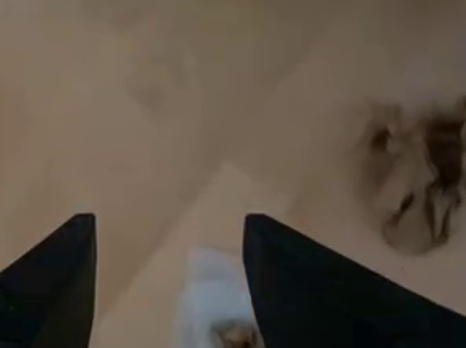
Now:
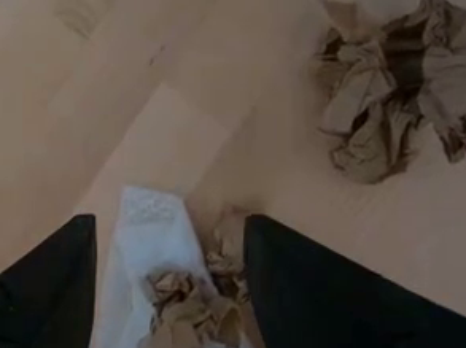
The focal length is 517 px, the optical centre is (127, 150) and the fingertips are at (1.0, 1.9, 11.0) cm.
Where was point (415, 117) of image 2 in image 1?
[455, 200]
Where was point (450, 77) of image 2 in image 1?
out of view
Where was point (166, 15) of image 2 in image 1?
[231, 101]
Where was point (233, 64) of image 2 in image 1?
[290, 148]
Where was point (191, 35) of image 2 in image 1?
[253, 120]
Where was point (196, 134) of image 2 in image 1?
[257, 203]
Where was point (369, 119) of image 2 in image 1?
[415, 202]
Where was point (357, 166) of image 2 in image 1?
[404, 240]
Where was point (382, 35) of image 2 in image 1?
[424, 132]
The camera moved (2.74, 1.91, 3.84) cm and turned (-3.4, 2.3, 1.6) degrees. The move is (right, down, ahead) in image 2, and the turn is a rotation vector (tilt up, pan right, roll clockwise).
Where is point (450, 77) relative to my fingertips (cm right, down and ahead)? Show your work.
Same point in image 1: out of view, so can't triangulate
Depth ≈ 17.6 cm
Right of the camera = (x − centre x) × depth / focal length = (450 − 127) × 17.6 / 517 = 11.0 cm
Down from the camera = (y − centre y) × depth / focal length = (77 − 150) × 17.6 / 517 = -2.5 cm
Offset = (right, down, depth) − fingertips = (11.0, -2.5, 17.6) − (1.0, 1.9, 11.0) = (10.0, -4.4, 6.6) cm
If I closed now, would that point be between the fingertips? no
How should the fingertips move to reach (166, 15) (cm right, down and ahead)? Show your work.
Same point in image 1: (231, 101)
Lens distortion: small
Corrected for the turn = (231, 101) rotated by (3.4, -2.3, -1.6) degrees = (208, 68)
Parallax in y = 68 − 15 = 53 px
Pixels from centre = 68 − 150 = -82 px
Depth = (focal length × move down − pixels from centre × move ahead) / parallax = (517 × 1.91 − (-82) × 3.84) / 53 = (987.47 − (-314.88)) / 53 = 1302.35 / 53 = 24.6 cm
Right of the camera = (x − centre x) × depth / focal length = (166 − 127) × 24.6 / 517 = 1.9 cm
Down from the camera = (y − centre y) × depth / focal length = (15 − 150) × 24.6 / 517 = -6.4 cm
Offset = (right, down, depth) − fingertips = (1.9, -6.4, 24.6) − (1.0, 1.9, 11.0) = (0.9, -8.3, 13.6) cm
If I closed now, would that point be between the fingertips? no
